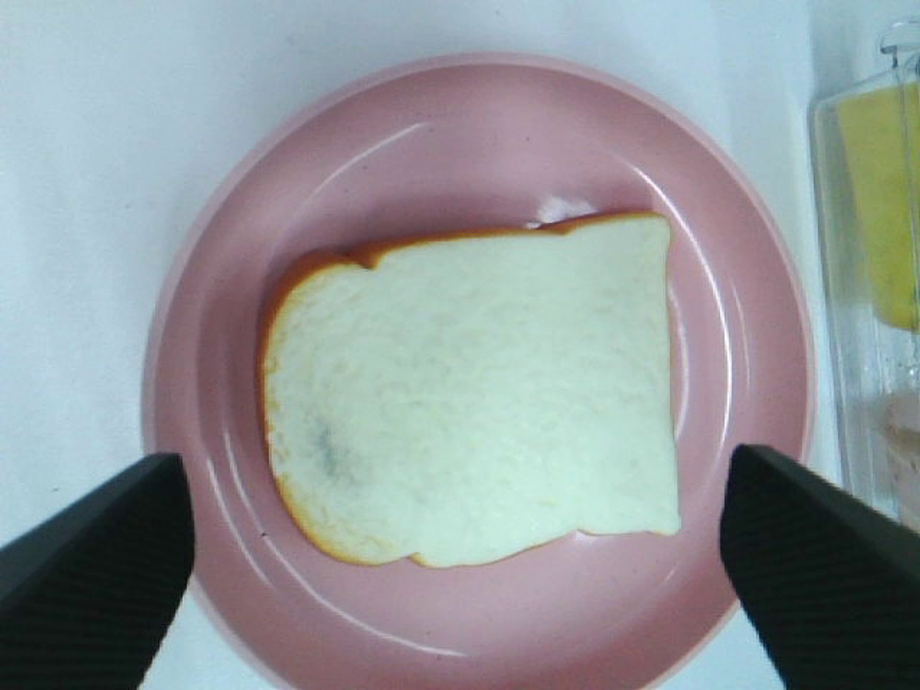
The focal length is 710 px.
Question: What's the horizontal offset of the slice at pixel 467,384 from the tool tip in this view?
Answer: Right: 5 mm.

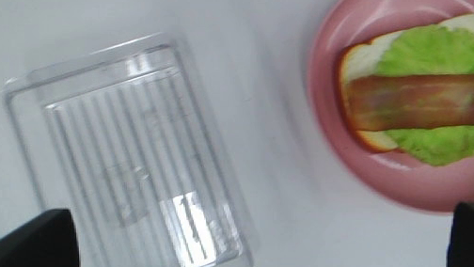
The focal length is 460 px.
Question: What's the horizontal offset of the bacon strip from the tool tip in this view?
Answer: Right: 138 mm.

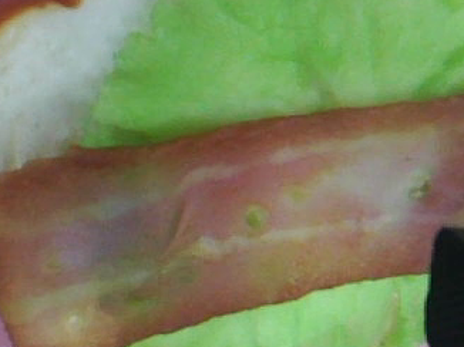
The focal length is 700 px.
Question: What's the horizontal offset of the bacon strip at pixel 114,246 from the tool tip in this view?
Answer: Left: 10 mm.

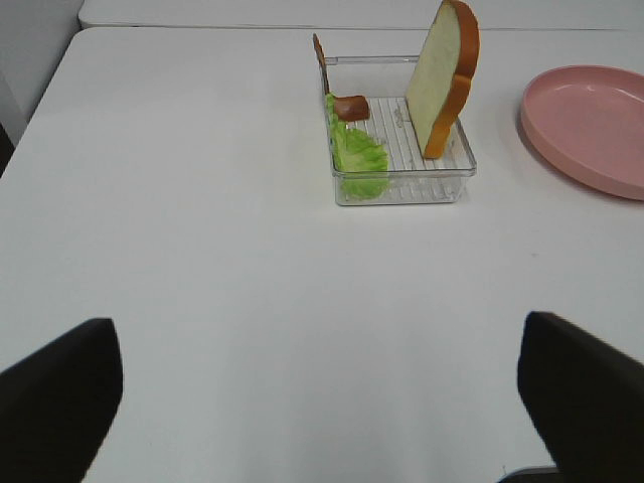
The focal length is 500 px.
Question: What's the horizontal offset of the slice from the tool tip in this view?
Answer: Right: 125 mm.

